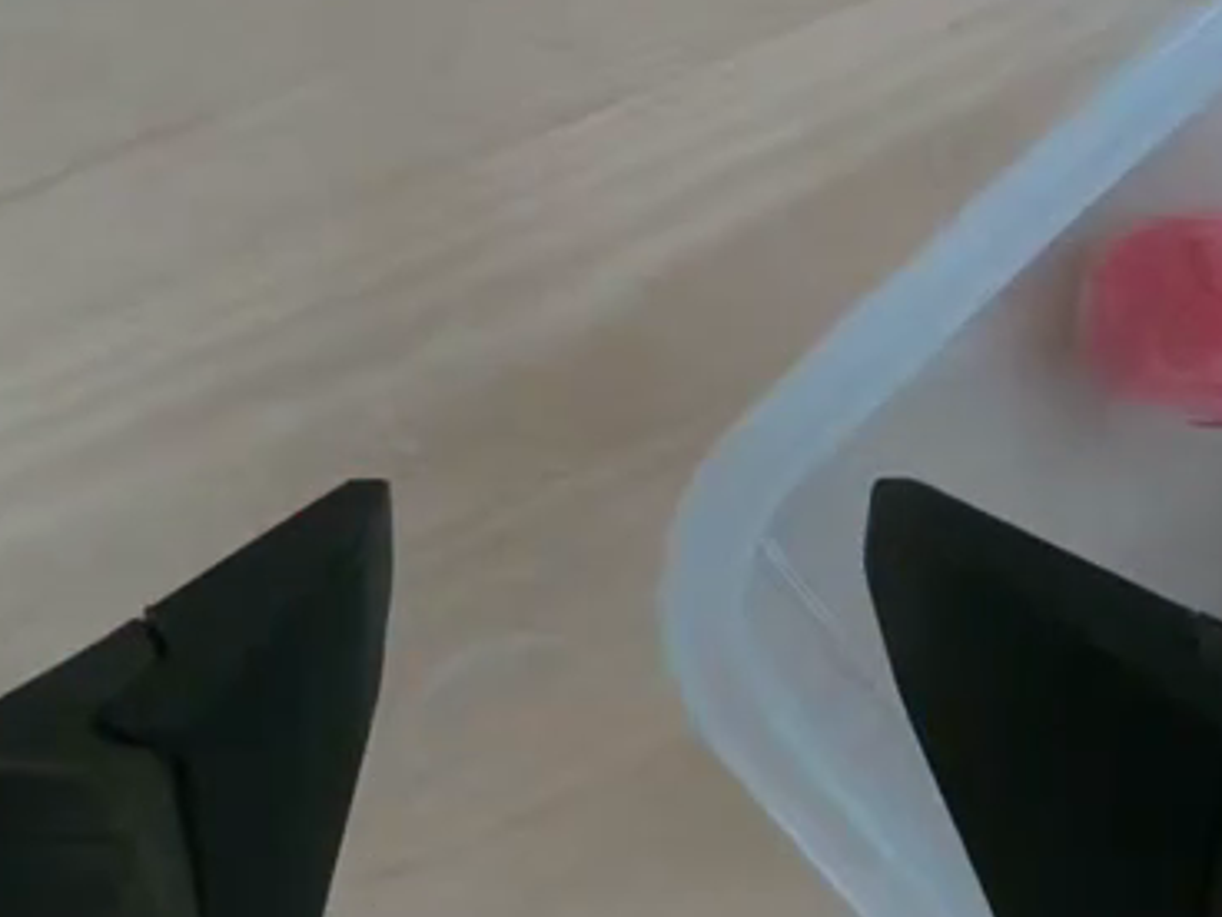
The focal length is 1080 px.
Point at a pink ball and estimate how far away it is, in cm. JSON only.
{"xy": [1203, 294], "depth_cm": 14.3}
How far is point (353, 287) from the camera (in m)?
0.15
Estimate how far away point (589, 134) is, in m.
0.15
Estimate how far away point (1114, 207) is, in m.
0.17
